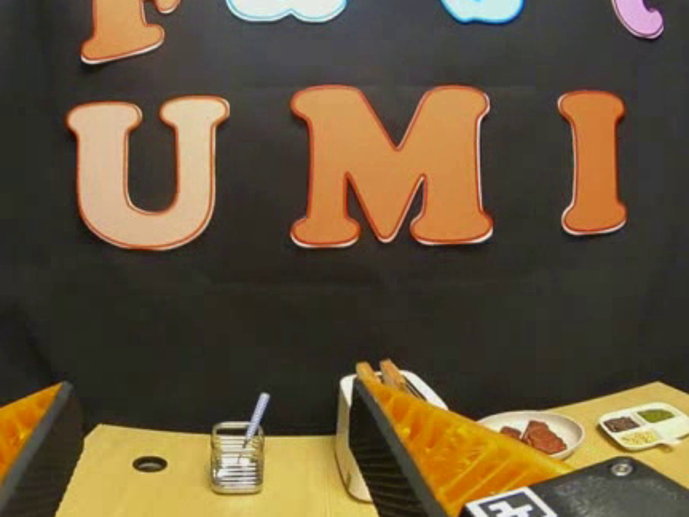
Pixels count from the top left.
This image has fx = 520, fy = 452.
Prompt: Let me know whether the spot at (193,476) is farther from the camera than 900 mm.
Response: no

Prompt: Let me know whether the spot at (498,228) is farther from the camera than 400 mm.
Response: yes

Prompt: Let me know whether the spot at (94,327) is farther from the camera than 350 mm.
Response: yes

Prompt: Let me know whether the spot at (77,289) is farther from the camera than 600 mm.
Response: yes

